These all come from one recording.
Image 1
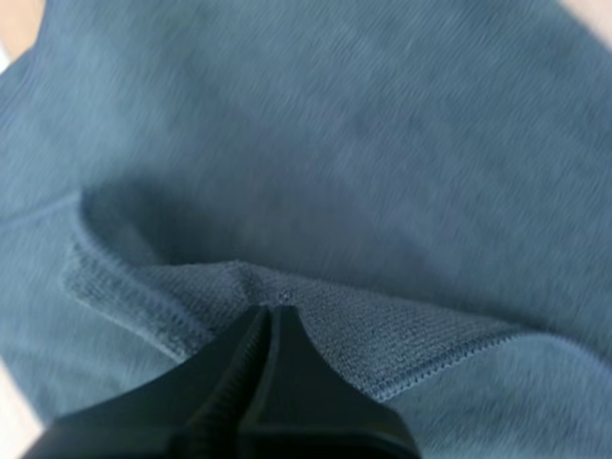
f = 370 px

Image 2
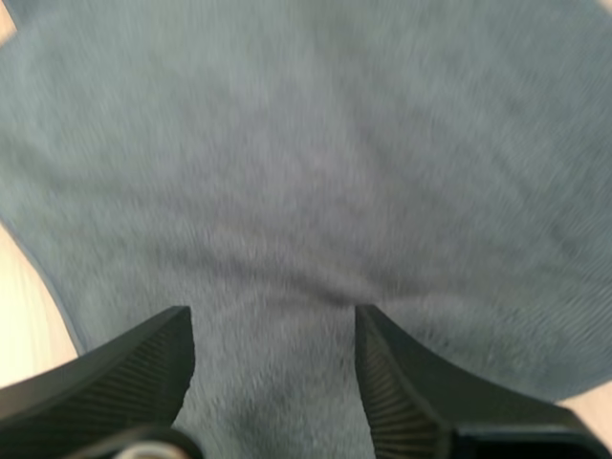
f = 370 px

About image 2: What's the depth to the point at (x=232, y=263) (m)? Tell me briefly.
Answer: Close to 0.186 m.
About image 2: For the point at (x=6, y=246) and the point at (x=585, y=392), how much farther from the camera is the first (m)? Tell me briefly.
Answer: Looks like 0.032 m.
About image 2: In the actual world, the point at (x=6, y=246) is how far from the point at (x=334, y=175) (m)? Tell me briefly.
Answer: Close to 0.180 m.
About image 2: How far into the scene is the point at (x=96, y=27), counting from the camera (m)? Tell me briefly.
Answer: Roughly 0.214 m from the viewpoint.
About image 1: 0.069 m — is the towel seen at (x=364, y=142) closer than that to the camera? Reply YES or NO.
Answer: NO
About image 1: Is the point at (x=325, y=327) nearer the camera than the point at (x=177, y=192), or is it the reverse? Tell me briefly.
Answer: Going with the point at (x=325, y=327).
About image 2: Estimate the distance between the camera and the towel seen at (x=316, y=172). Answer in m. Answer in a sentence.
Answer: It's roughly 0.191 m from the lens.
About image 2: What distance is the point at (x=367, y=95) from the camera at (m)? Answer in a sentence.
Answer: It's about 0.197 m away.
